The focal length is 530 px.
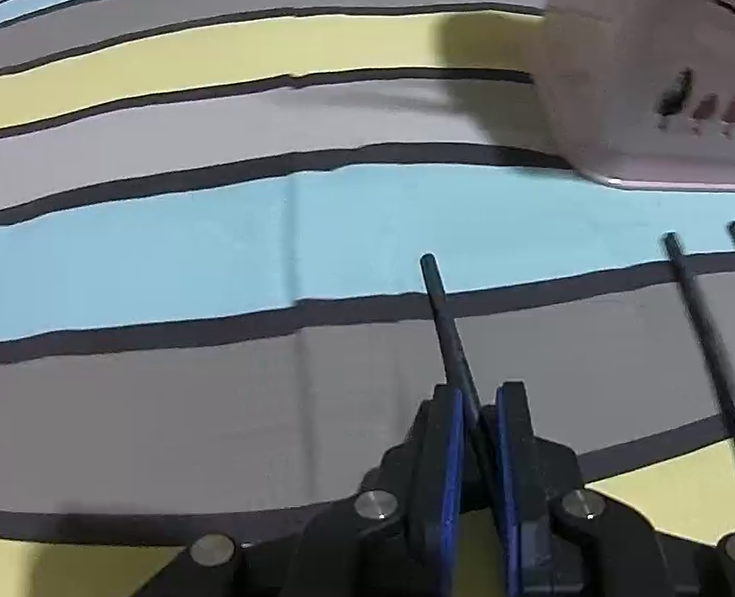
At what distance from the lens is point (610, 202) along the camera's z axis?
15.8 cm

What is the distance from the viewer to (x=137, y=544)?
0.111 meters

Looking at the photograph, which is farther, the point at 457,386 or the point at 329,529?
the point at 457,386

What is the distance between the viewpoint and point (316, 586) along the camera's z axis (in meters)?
0.067

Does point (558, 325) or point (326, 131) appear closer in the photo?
point (558, 325)

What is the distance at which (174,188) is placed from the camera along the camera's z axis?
0.535ft

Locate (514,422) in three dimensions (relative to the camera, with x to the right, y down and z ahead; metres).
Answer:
(0.028, 0.025, 0.100)

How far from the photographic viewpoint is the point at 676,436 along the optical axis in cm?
11.8

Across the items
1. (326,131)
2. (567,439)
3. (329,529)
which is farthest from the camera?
(326,131)

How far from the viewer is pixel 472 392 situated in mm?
127

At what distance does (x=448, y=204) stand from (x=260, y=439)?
8.7 cm

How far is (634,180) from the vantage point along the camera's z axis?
161mm

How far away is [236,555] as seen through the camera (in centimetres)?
7.3

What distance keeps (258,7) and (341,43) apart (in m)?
0.054

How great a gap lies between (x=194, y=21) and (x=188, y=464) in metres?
0.195

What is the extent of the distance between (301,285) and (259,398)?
1.31 inches

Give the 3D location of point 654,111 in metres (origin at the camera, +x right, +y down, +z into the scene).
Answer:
(0.088, -0.059, 0.142)

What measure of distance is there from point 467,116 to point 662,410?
0.118 m

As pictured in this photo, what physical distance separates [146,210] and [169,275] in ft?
0.090

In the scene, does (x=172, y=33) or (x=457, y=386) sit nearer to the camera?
(x=457, y=386)

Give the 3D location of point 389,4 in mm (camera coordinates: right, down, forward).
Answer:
(5, -135, 220)

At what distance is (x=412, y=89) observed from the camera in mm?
187

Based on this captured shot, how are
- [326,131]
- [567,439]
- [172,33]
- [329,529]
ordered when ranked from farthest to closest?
[172,33]
[326,131]
[567,439]
[329,529]
